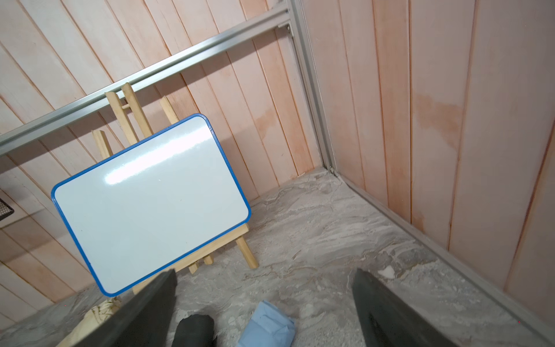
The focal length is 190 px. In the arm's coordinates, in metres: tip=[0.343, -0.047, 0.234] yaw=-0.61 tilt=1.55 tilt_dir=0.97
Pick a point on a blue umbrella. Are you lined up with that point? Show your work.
Blue umbrella: at (267, 328)
Spot straight below the gripper: below the picture
Error right in the picture ≈ -0.077 m
Error up in the picture ≈ 0.072 m
Picture right, in the arm's axes = (cos(yaw), sin(yaw)) = (cos(-0.61), sin(-0.61)) = (0.820, -0.573)
Picture up, in the arm's axes = (-sin(yaw), cos(yaw)) = (0.573, 0.820)
Move = error right · picture right + error up · picture up = -0.077 · (0.820, -0.573) + 0.072 · (0.573, 0.820) = (-0.022, 0.103) m
Target = tip + move = (0.343, -0.047) + (-0.022, 0.103) = (0.321, 0.056) m
Distance to move = √((-0.022)² + 0.103²) = 0.105 m
Lined up (within 0.02 m)? 0.105 ≥ 0.02, so no
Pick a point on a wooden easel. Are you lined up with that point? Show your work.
Wooden easel: at (138, 112)
Spot straight below the gripper: below the picture
Error right in the picture ≈ -0.211 m
Error up in the picture ≈ 0.294 m
Picture right, in the arm's axes = (cos(yaw), sin(yaw)) = (cos(-0.61), sin(-0.61)) = (0.820, -0.573)
Picture up, in the arm's axes = (-sin(yaw), cos(yaw)) = (0.573, 0.820)
Move = error right · picture right + error up · picture up = -0.211 · (0.820, -0.573) + 0.294 · (0.573, 0.820) = (-0.005, 0.362) m
Target = tip + move = (0.343, -0.047) + (-0.005, 0.362) = (0.338, 0.315) m
Distance to move = √((-0.005)² + 0.362²) = 0.362 m
Lined up (within 0.02 m)? 0.362 ≥ 0.02, so no
